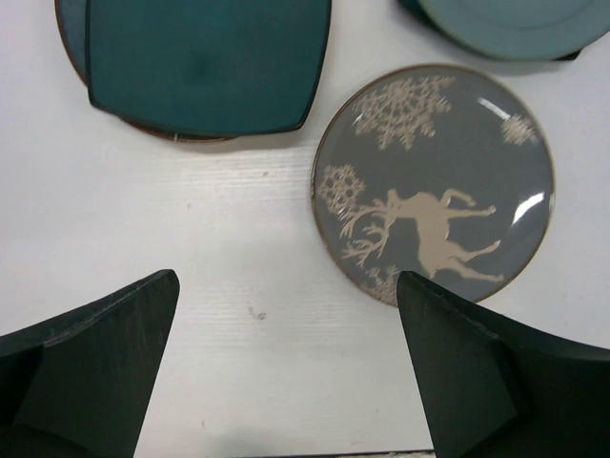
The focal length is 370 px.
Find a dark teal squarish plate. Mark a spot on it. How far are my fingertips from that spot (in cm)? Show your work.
Where the fingertips would meet: pixel (286, 277), depth: about 14.9 cm
Dark teal squarish plate: pixel (205, 62), depth: about 28.4 cm
Ahead = object depth - fingertip depth = 28.4 - 14.9 = 13.5 cm
Right of the fingertips: about -6.8 cm
Down from the fingertips: about -14.9 cm
Straight-line distance = sqrt(ahead^2 + right^2 + down^2) = sqrt(13.5^2 + (-6.8)^2 + (-14.9)^2) = 21.2 cm
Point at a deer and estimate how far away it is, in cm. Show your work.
Pixel: (434, 224)
Opposite edges: (421, 266), (426, 193)
Size in pixels = sqrt((426 - 421)^2 + (266 - 193)^2) = 73 px
Actual size: about 6.5 cm
Distance = focal length * actual size / size in pixels = 370 * 6.5 / 73 = 32.9 cm
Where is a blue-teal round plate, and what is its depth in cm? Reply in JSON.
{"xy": [515, 19], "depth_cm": 31.0}
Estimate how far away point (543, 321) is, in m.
0.350
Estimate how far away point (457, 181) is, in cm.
33.2
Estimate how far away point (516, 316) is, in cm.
34.9
